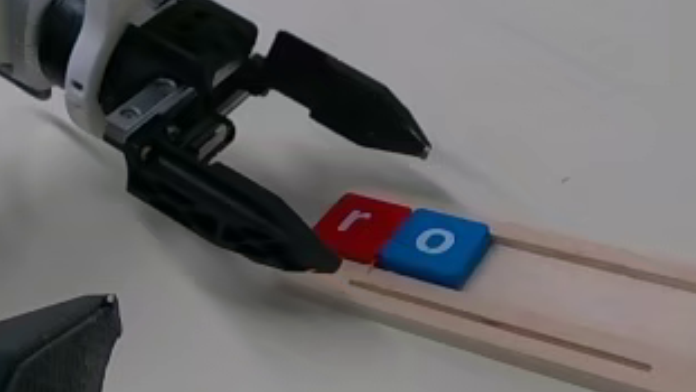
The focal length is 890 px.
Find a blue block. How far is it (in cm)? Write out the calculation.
Pixel: (439, 249)
Edge pixels: (394, 236), (480, 259)
Apparent span = √((480 − 394)² + (259 − 236)²) = 89 px
Actual span ≈ 3.3 cm
Distance = focal length × actual span / apparent span = 890 × 3.3 / 89 = 33.0 cm
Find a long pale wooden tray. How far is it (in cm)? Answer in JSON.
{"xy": [569, 308], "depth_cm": 29.4}
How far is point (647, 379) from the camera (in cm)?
26.3
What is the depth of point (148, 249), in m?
0.355
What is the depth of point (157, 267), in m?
0.345
